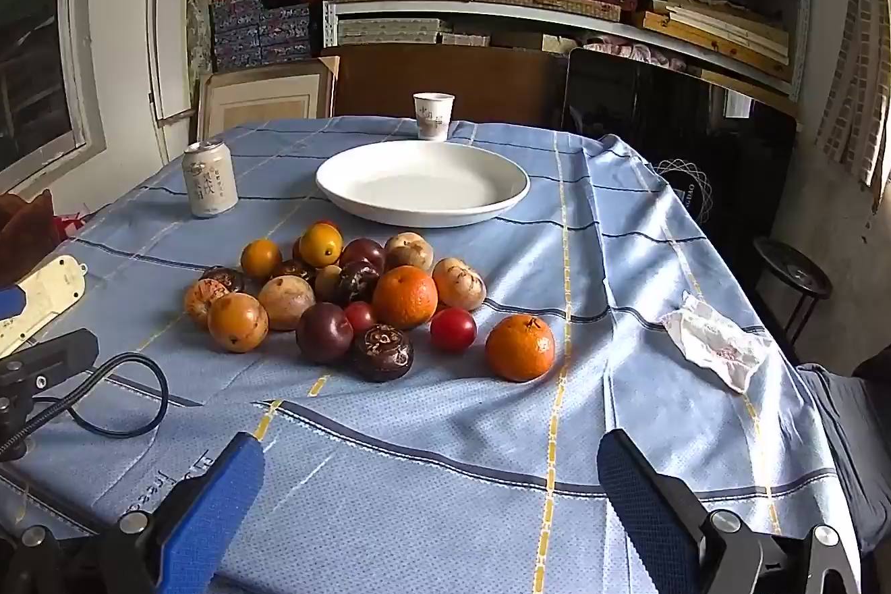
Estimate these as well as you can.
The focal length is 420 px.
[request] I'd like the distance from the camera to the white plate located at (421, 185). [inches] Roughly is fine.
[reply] Roughly 20 in.
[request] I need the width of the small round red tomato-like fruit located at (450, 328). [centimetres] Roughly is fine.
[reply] Roughly 3 cm.
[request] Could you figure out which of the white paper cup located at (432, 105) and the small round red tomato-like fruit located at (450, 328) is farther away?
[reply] The white paper cup.
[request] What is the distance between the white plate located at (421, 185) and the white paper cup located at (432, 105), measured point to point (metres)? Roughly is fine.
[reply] Roughly 0.24 m.
